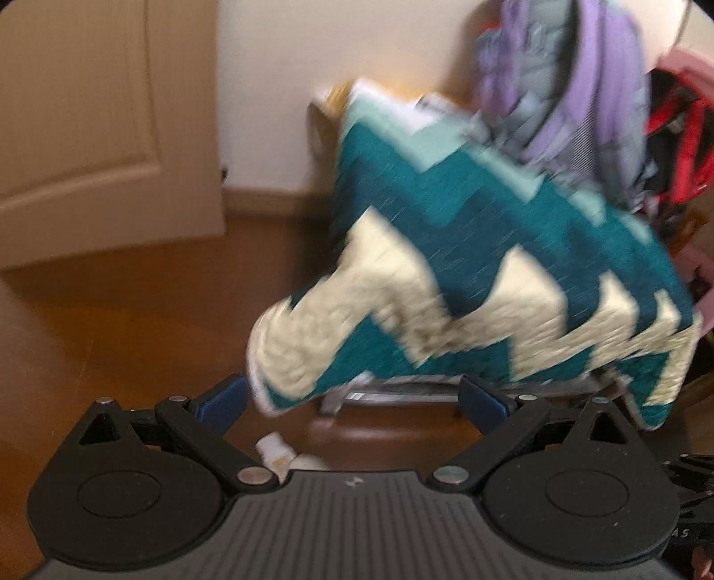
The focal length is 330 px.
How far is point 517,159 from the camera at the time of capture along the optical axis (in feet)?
1.315

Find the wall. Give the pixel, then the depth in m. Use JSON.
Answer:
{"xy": [277, 89], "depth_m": 0.543}

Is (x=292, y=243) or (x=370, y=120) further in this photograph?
(x=292, y=243)

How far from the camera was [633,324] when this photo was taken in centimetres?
29.2

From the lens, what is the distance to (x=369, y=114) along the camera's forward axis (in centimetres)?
39.0

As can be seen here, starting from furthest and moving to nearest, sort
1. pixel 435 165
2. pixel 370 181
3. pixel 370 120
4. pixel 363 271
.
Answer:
1. pixel 370 120
2. pixel 435 165
3. pixel 370 181
4. pixel 363 271

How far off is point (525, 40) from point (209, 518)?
0.577 meters

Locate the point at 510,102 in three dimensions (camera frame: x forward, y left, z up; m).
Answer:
(0.377, -0.223, 0.277)

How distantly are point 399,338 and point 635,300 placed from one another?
291 millimetres

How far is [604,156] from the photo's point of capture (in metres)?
0.386

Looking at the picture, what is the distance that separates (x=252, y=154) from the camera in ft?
2.159

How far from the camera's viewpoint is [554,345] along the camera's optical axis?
0.306 metres

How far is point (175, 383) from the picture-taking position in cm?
50.2

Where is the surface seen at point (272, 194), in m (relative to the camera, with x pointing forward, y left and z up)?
(0.748, 0.191, 0.243)

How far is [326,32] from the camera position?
0.455m

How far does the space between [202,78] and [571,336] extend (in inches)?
25.39

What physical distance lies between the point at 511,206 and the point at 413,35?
1.304ft

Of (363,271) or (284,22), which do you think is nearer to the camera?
(363,271)
